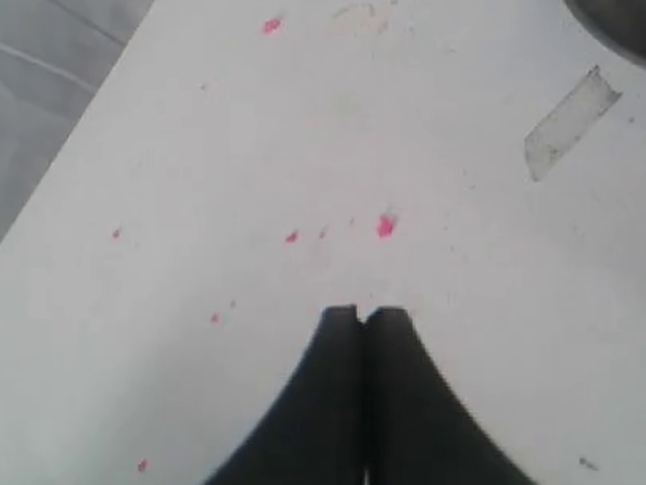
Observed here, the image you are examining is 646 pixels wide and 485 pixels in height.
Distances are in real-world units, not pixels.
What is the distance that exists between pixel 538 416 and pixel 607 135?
11.1 cm

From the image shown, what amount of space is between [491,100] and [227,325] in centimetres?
17.4

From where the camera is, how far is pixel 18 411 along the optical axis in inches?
19.68

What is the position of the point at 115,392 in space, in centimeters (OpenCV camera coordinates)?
(-11.3, 8.1, 44.6)

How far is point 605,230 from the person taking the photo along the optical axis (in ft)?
0.953

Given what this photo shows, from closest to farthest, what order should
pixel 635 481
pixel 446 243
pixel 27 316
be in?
1. pixel 635 481
2. pixel 446 243
3. pixel 27 316

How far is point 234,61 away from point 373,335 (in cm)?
40.4

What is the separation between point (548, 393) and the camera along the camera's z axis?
0.285 m

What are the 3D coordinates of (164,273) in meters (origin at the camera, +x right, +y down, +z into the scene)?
(-0.090, 0.017, 0.455)

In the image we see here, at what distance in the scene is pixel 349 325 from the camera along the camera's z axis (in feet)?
0.359

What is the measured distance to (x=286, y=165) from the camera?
419 mm

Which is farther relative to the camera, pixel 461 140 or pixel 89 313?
pixel 89 313

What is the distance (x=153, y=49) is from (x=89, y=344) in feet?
0.694

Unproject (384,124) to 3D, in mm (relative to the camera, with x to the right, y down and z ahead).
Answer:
(31, -59, 383)

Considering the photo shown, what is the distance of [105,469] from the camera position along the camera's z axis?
0.429 meters

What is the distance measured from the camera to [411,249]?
34.6 cm

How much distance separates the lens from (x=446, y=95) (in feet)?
1.191

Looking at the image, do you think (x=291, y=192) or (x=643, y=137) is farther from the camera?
(x=291, y=192)

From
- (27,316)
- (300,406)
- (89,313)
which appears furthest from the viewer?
(27,316)

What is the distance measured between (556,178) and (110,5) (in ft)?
1.515

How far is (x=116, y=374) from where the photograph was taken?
451 millimetres

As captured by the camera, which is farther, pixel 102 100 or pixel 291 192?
pixel 102 100

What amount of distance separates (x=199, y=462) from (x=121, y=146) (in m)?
0.236
